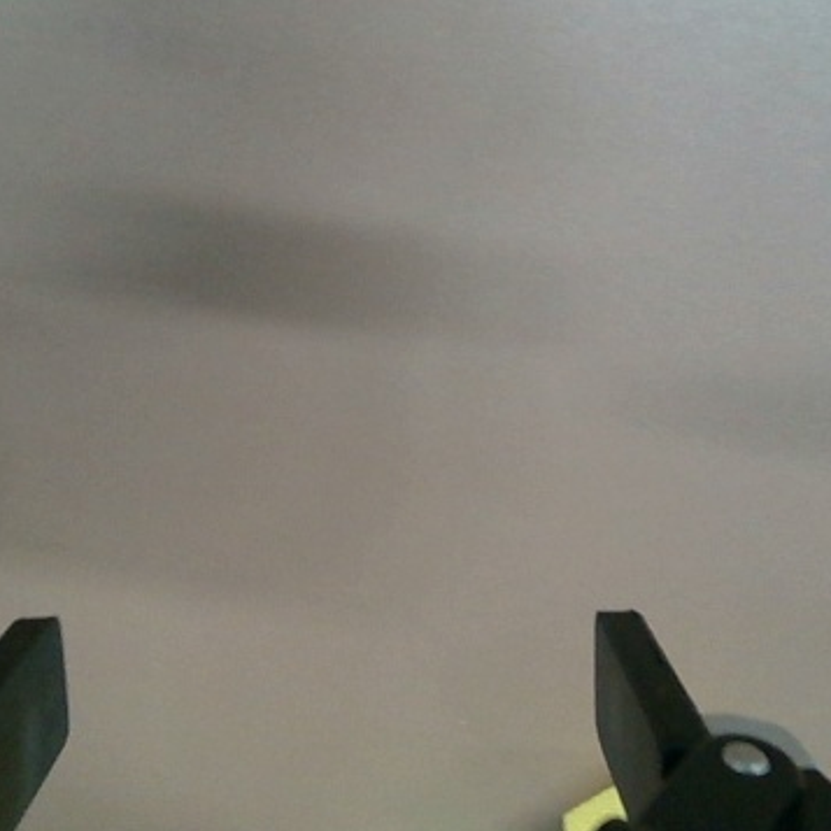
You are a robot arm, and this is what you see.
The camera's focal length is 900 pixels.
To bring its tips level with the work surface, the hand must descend 175 mm.
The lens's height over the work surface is 302 mm.
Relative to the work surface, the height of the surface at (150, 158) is 0 mm.
